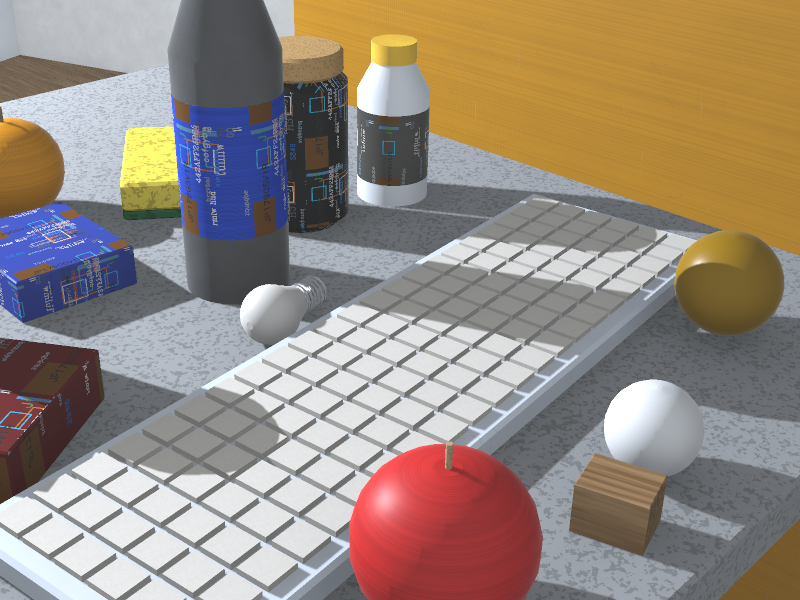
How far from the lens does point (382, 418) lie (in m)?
0.490

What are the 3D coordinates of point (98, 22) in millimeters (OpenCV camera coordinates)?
(-1087, -1000, 3942)

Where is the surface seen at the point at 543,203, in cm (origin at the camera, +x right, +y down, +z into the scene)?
(9.3, -6.3, 70.9)

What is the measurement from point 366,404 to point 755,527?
0.578 feet

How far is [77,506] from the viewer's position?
17.04 inches

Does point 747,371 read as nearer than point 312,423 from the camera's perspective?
No

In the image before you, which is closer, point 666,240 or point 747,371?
point 747,371

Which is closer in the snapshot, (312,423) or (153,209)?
(312,423)

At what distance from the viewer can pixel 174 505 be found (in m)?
0.434

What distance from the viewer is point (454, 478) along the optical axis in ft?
1.233

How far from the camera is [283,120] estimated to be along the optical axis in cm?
59.3

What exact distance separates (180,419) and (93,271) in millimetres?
162

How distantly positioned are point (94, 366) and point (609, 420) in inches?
9.41

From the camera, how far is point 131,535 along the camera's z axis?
41.8 cm

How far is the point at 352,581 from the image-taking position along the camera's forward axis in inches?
16.63

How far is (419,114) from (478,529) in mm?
407

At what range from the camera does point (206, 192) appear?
0.587 metres
